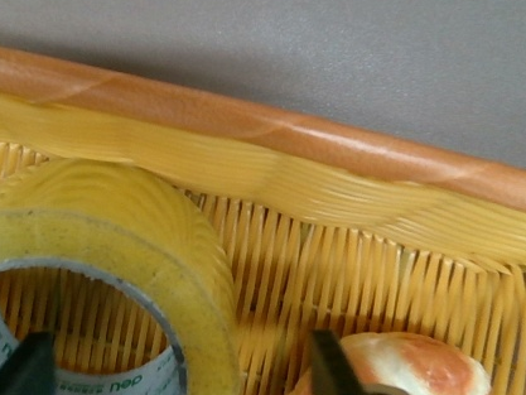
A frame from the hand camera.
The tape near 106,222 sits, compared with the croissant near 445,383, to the left in the photo.
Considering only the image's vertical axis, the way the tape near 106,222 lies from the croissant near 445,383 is up.
